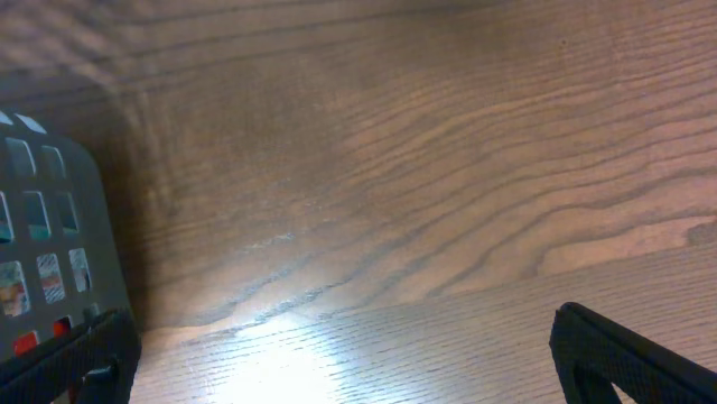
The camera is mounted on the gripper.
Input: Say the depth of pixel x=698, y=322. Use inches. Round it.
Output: Pixel x=698, y=322 sits about 10 inches away.
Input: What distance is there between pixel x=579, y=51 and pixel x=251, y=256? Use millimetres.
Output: ~272 millimetres
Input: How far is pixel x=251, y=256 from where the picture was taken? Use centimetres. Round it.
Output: That's 27 centimetres.
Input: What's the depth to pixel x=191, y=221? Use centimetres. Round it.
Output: Estimated at 27 centimetres.
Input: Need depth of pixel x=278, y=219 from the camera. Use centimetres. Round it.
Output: Pixel x=278, y=219 sits about 26 centimetres away.
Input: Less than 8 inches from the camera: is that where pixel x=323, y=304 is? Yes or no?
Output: No
